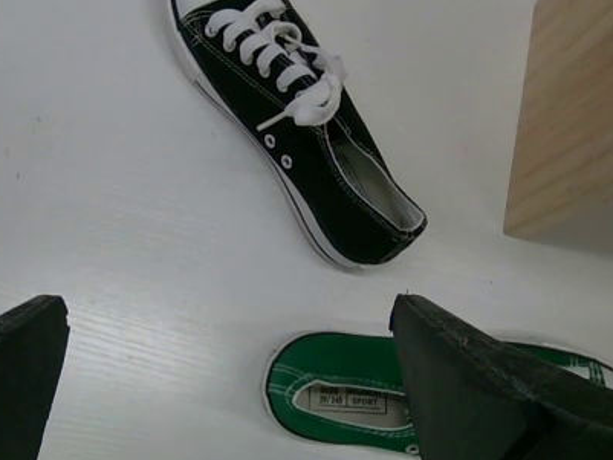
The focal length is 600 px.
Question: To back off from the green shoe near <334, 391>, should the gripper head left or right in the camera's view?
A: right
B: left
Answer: B

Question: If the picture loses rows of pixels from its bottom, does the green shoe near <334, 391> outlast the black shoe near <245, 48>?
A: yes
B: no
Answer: B

